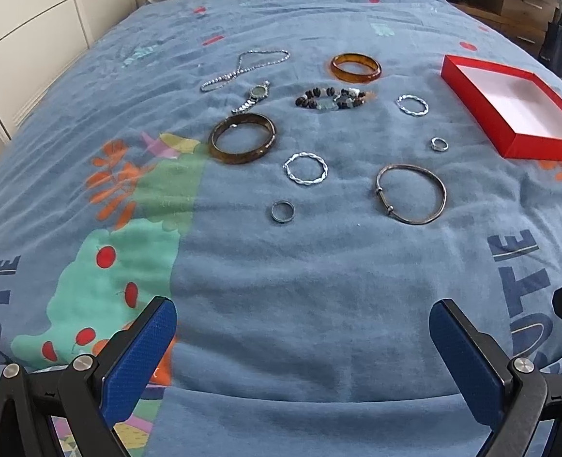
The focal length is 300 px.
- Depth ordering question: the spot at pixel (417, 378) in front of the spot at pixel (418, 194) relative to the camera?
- Yes
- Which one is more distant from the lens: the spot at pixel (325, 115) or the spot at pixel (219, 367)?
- The spot at pixel (325, 115) is deeper.
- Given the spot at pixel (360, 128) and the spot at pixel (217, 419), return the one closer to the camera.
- It's the spot at pixel (217, 419).
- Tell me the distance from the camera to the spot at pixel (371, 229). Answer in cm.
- Roughly 23.7 cm.
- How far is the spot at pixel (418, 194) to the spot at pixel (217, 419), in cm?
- About 24.7 cm, straight-line.
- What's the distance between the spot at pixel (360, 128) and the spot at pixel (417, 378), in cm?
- ~25.3 cm
